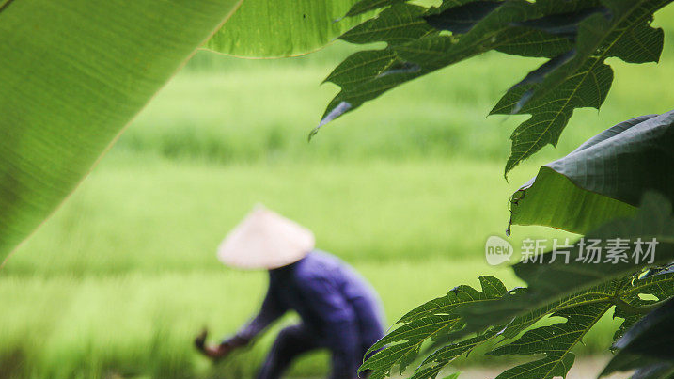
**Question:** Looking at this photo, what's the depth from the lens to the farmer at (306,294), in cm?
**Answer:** 415

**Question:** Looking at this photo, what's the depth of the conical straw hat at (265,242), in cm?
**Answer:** 414

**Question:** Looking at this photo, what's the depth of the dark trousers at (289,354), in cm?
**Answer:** 430

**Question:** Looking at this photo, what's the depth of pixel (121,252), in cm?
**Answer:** 533

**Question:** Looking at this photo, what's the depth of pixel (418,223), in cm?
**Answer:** 567

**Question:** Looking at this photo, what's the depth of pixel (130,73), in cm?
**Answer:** 210

